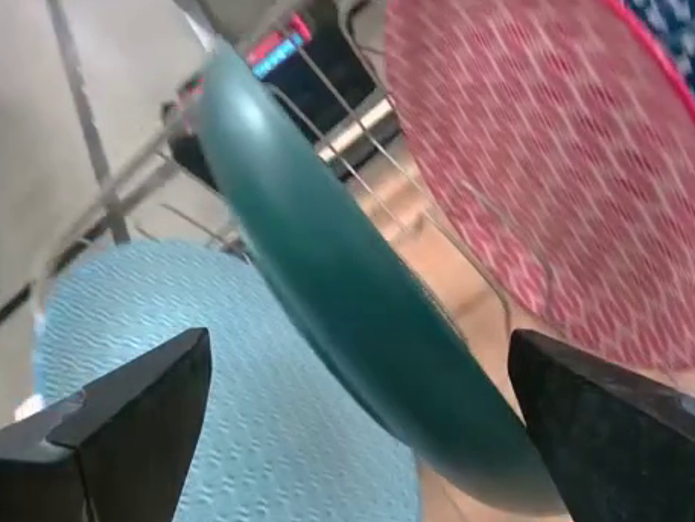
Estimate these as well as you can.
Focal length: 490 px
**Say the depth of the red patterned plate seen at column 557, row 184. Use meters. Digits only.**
0.228

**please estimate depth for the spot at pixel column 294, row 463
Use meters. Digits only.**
0.246

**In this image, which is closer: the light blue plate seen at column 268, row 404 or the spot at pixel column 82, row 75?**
light blue plate seen at column 268, row 404

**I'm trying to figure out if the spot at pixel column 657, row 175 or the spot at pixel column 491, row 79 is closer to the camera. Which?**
spot at pixel column 657, row 175

